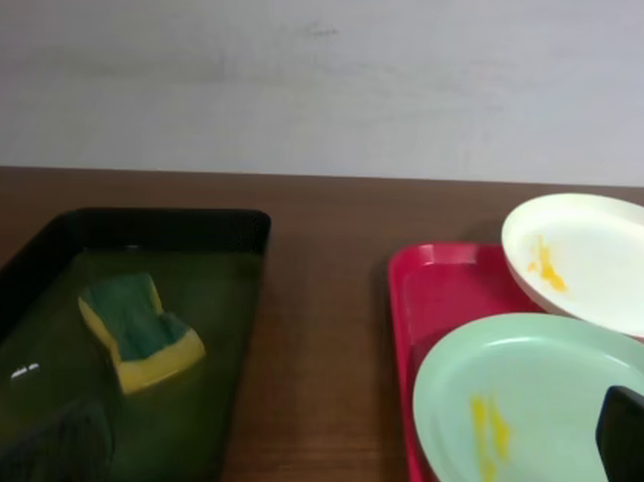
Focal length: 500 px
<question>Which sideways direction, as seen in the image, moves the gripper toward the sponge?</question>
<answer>Left</answer>
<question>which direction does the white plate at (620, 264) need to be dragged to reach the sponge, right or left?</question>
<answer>Left</answer>
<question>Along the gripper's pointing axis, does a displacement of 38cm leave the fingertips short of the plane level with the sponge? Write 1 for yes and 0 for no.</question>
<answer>0</answer>
